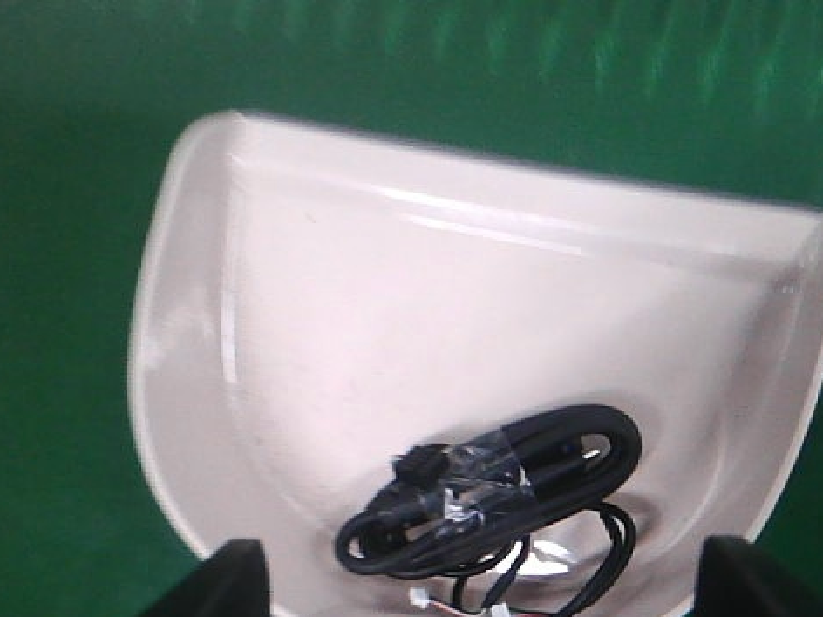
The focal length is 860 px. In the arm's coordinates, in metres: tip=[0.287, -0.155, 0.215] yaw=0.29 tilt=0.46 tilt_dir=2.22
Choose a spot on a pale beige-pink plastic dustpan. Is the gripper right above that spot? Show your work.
Pale beige-pink plastic dustpan: at (354, 297)
Where the gripper would land: (566, 499)
Offset right in the image ≈ -0.083 m
Offset up in the image ≈ 0.074 m
Image right, in the arm's axes = (cos(yaw), sin(yaw)) = (cos(0.29), sin(0.29)) = (0.958, 0.286)
Image up, in the arm's axes = (-sin(yaw), cos(yaw)) = (-0.286, 0.958)
Move = offset right × image right + offset up × image up = -0.083 × (0.958, 0.286) + 0.074 × (-0.286, 0.958) = (-0.101, 0.047) m
Goal = tip + move = (0.287, -0.155) + (-0.101, 0.047) = (0.186, -0.108) m
Distance to move = √((-0.101)² + 0.047²) = 0.111 m
Lined up (within 0.02 m)? 0.111 ≥ 0.02, so no
